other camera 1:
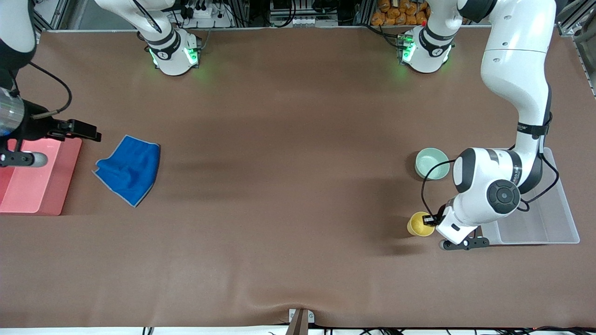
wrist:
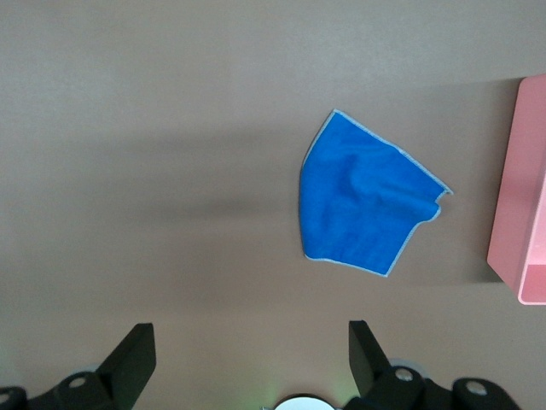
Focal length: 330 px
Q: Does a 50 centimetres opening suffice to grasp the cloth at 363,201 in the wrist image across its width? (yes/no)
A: Yes.
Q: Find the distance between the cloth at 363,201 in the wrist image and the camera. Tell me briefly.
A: 52.6 centimetres or so.
